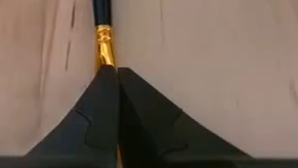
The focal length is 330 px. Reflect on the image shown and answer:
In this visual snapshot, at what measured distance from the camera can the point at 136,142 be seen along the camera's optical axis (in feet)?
0.250

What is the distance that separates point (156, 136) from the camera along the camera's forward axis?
0.067m

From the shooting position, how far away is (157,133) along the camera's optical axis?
68 millimetres

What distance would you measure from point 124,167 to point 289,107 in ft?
0.192

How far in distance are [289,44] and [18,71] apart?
0.091m

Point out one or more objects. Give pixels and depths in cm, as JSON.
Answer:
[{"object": "gold ferrule", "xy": [105, 47], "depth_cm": 10.8}]

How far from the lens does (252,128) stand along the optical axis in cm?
11.3

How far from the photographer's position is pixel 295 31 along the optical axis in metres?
0.123

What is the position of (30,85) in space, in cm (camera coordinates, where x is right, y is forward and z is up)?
(-3.8, 10.3, -0.1)

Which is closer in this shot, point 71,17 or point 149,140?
point 149,140

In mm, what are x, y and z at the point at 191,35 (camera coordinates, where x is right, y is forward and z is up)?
(14, 116, 17)

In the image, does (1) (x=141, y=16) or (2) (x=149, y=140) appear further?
(1) (x=141, y=16)

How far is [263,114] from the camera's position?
0.376 ft

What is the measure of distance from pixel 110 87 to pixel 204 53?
0.040 m

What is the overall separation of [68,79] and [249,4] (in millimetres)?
69

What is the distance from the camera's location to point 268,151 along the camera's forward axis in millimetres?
113

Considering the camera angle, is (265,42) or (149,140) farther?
(265,42)

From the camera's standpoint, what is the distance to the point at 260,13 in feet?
0.400
